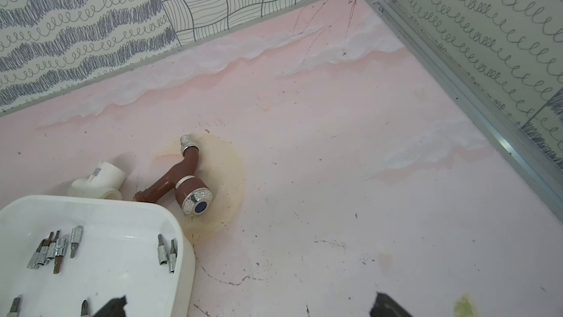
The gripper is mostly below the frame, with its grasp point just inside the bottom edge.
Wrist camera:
fingertips—the brown tap located at (x=193, y=194) distance, in centimetres? Leave out the unit. -> 20.3
